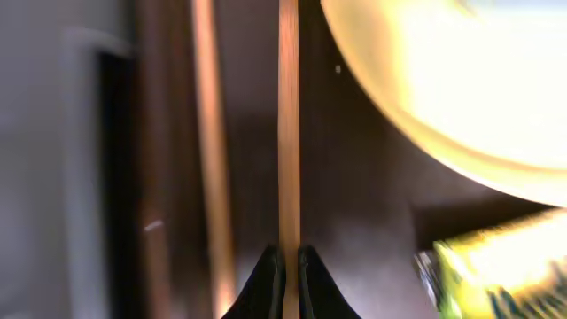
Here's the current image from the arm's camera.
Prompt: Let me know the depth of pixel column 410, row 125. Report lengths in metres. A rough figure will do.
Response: 0.10 metres.

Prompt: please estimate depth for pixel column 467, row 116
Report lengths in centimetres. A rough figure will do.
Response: 10 centimetres.

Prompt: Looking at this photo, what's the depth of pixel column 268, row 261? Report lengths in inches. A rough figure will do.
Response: 3 inches.

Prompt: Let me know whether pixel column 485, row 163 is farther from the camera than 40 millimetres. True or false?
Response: True.

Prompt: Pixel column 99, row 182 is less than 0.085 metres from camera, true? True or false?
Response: False.

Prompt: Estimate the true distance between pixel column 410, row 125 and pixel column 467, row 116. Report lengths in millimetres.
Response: 23 millimetres.

